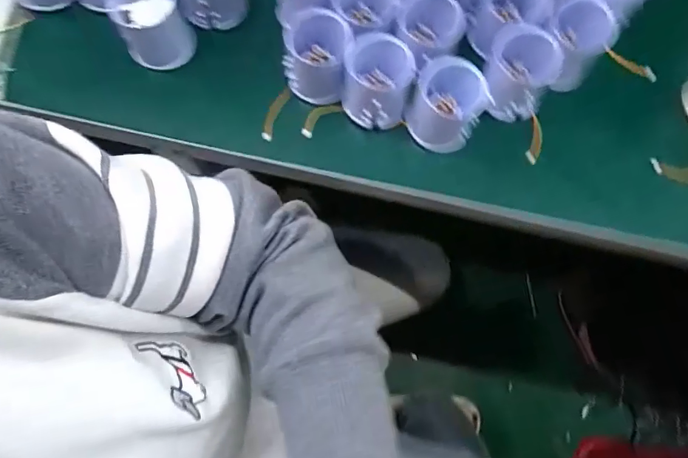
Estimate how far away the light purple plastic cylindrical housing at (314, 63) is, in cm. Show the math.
Endpoints: (318, 7), (318, 106)
Actual size ≈ 8.5 cm
Size in the image = 106 − 7 = 99 px
Focal length ≈ 450 px
Depth = focal length × actual size / size in the image = 450 × 8.5 / 99 = 38.6 cm
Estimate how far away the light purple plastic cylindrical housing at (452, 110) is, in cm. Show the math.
Endpoints: (469, 61), (420, 146)
Actual size ≈ 8.3 cm
Size in the image = √((469 − 420)² + (146 − 61)²) = 98 px
Depth = focal length × actual size / size in the image = 450 × 8.3 / 98 = 38.1 cm
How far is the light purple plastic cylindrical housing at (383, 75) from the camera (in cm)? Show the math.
Endpoints: (378, 32), (378, 130)
Actual size ≈ 8.3 cm
Size in the image = 130 − 32 = 98 px
Depth = focal length × actual size / size in the image = 450 × 8.3 / 98 = 38.1 cm
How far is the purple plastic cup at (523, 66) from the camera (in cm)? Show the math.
Endpoints: (523, 22), (523, 119)
Actual size ≈ 8.4 cm
Size in the image = 119 − 22 = 97 px
Depth = focal length × actual size / size in the image = 450 × 8.4 / 97 = 39.0 cm
